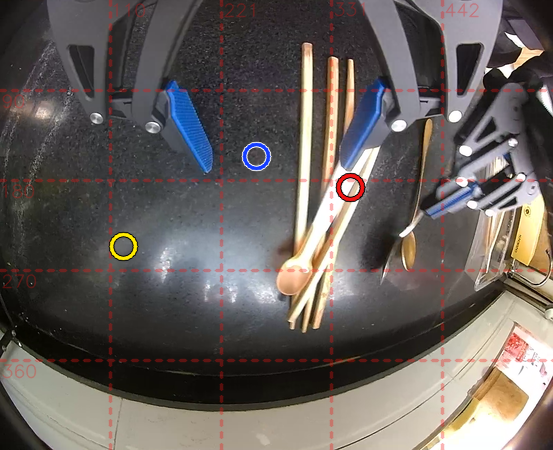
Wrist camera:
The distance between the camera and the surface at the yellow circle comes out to 0.13 m.
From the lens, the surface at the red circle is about 0.15 m away.
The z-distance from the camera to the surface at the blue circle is 0.14 m.
